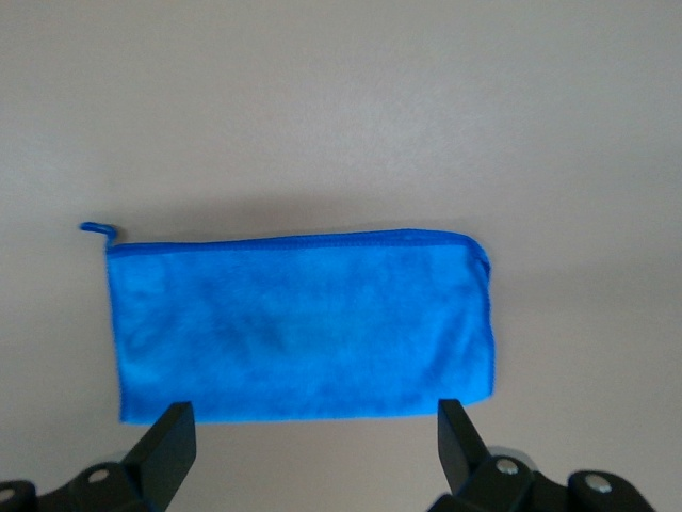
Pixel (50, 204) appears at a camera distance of 0.30 m.
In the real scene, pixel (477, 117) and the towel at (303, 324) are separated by 0.20 m, point to point.
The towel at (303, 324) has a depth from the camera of 0.31 m.
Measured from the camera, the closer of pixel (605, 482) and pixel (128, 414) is pixel (605, 482).
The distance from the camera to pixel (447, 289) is 0.31 m.
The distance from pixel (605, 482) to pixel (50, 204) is 0.35 m.
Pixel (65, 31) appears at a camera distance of 0.28 m.
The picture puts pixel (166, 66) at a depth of 0.28 m.
